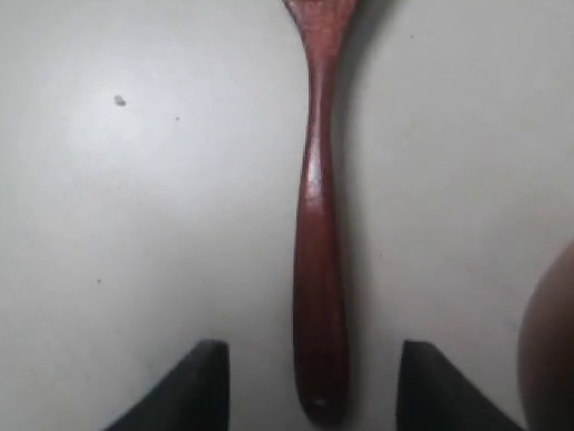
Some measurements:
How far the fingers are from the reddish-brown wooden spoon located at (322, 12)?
about 113 mm

